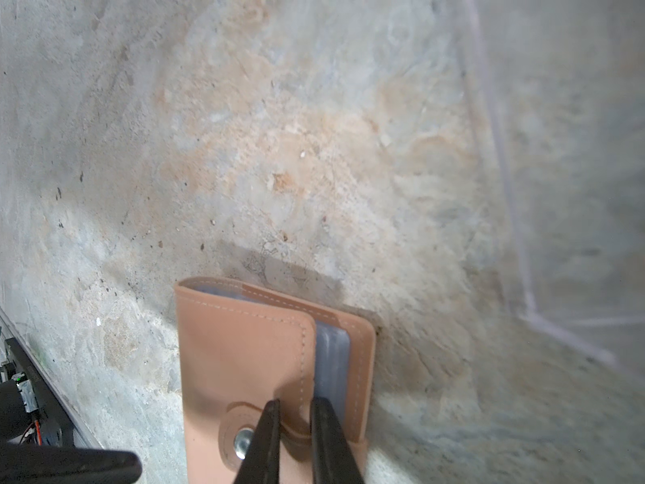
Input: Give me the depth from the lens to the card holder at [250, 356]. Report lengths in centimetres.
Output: 9.6 cm
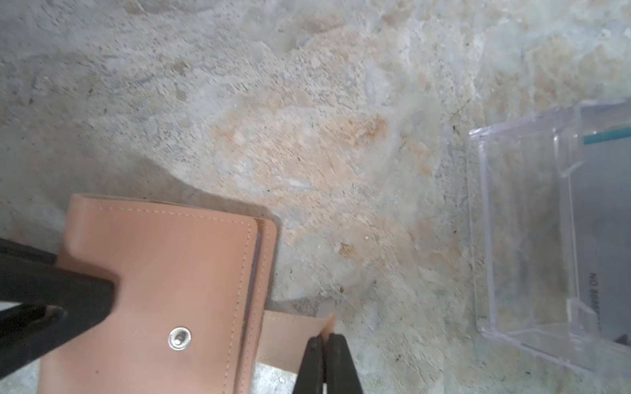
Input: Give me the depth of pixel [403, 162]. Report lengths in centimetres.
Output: 14.7 cm
